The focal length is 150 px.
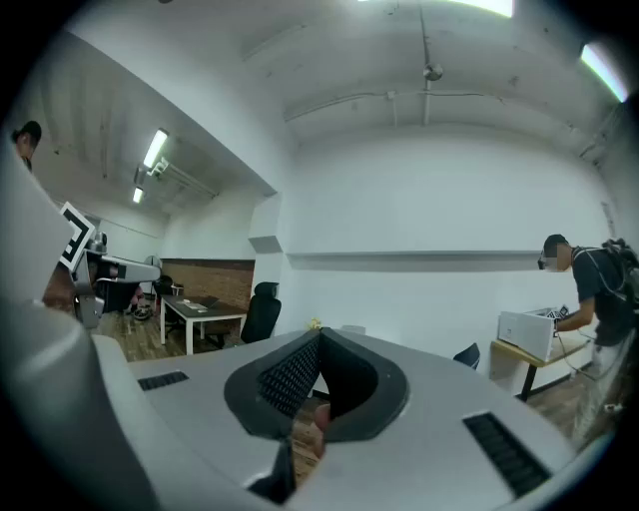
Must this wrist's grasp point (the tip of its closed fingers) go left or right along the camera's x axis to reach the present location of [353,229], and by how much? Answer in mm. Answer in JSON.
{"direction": "right", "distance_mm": 300}

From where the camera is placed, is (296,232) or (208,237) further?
(208,237)

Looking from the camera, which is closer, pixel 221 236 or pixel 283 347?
pixel 283 347

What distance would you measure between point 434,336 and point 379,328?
1.565 feet

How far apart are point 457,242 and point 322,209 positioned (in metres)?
1.233

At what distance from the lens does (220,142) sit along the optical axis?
0.893 meters

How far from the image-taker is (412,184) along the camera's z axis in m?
1.173

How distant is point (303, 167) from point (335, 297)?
5.227 ft

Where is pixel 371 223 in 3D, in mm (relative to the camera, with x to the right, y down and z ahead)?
(442, -278, 1254)

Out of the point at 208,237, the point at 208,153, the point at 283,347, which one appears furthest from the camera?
the point at 208,237

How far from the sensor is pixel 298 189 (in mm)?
1667

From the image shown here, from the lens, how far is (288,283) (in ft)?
5.103

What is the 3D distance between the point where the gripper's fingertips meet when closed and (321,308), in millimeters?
1394

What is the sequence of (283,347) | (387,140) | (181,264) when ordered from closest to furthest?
(283,347) < (387,140) < (181,264)

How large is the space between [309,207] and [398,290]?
3.910ft

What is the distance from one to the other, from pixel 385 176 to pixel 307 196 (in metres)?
0.842

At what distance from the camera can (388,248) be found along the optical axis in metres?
1.156

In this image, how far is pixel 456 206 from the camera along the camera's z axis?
0.985 metres

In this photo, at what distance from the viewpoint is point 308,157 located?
174.7cm

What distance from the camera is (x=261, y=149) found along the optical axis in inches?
50.21

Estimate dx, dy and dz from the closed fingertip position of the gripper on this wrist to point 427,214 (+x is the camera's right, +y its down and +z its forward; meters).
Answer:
(0.895, -0.394, 0.971)

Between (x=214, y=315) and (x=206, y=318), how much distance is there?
0.095 meters

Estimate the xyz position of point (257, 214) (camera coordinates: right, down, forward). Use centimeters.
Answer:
(-72.3, -46.6, 160.4)

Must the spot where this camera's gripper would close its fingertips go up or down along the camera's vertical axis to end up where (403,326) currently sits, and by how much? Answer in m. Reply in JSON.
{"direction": "down", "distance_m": 0.550}

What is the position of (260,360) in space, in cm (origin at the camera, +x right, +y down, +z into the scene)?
(-3.3, 5.7, 6.8)

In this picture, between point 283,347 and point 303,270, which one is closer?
point 283,347

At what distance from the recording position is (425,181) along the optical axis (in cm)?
113.0
